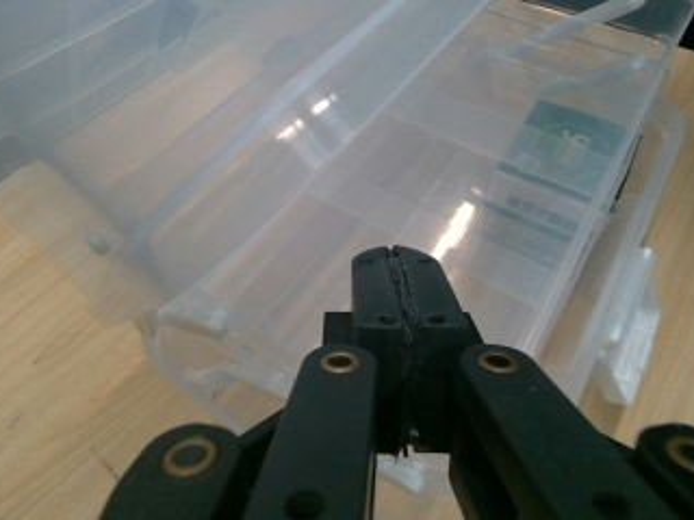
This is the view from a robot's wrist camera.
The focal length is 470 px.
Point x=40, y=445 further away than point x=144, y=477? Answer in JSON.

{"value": true}

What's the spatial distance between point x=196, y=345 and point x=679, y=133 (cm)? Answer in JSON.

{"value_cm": 34.4}

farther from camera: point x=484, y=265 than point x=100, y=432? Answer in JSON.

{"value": true}

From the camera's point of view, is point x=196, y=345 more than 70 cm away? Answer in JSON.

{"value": false}

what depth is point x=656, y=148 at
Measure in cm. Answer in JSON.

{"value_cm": 30.3}

